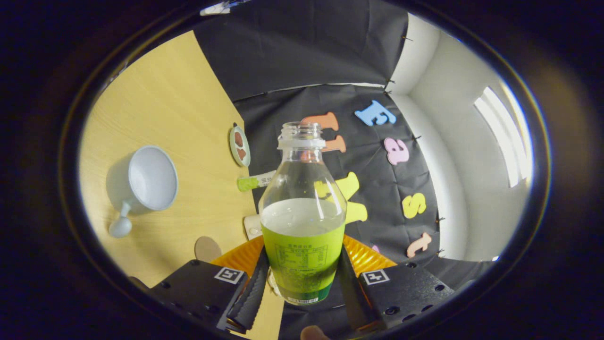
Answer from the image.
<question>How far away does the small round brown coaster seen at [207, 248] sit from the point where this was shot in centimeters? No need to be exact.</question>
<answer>Looks like 28cm.</answer>
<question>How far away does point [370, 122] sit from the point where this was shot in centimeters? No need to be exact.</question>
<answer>Looks like 103cm.</answer>
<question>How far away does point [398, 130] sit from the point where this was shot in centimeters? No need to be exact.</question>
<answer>Looks like 106cm.</answer>
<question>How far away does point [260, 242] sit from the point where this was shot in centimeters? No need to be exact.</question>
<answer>Looks like 12cm.</answer>
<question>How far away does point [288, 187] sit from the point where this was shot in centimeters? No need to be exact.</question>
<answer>Looks like 10cm.</answer>
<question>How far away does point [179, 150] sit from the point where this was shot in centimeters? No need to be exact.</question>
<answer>Looks like 28cm.</answer>
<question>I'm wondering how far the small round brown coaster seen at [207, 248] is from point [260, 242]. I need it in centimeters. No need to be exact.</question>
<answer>~30cm</answer>
